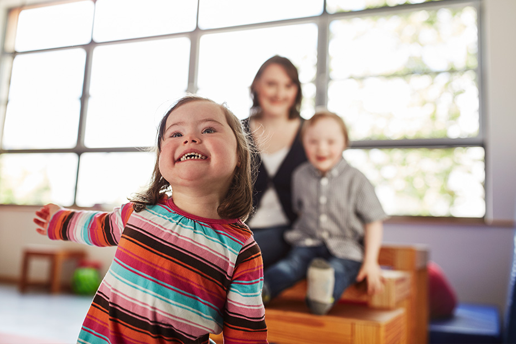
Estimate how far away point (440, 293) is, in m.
1.890
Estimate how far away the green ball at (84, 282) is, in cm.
304.3
